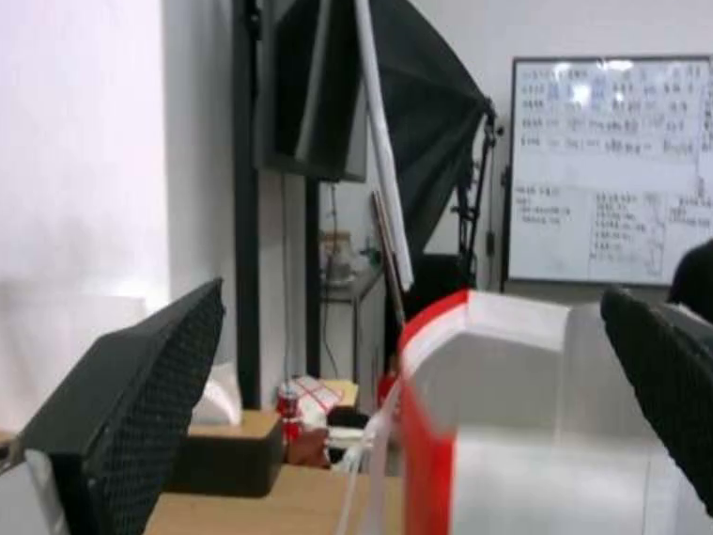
Prompt: What's the distance to the point at (530,463) from the camera position?
Response: 18.6cm

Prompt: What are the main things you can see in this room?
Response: There's a whiteboard with writing, a large black softbox-like shade, a red and white object, a tan tabletop with clutter, and two black textured gripper fingers.

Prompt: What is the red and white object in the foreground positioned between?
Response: It is between the two black textured gripper fingers.

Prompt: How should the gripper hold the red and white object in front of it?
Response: It should close gently and evenly on the sides, since the object looks light and could be crushed.

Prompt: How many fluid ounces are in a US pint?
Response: 16 fluid ounces

Prompt: Which lies at a shorter distance from the camera: the surface at (240,55) or the surface at (492,179)?
Response: the surface at (240,55)

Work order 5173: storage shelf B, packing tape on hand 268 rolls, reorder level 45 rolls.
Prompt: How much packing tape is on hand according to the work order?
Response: There are 268 rolls of packing tape on hand.

Prompt: Give me the direct distance from the surface at (240,55) to the surface at (55,19).
Response: 32.7cm

Prompt: How much is the distance from the surface at (61,452) to the point at (530,463)?
Response: 17.0cm

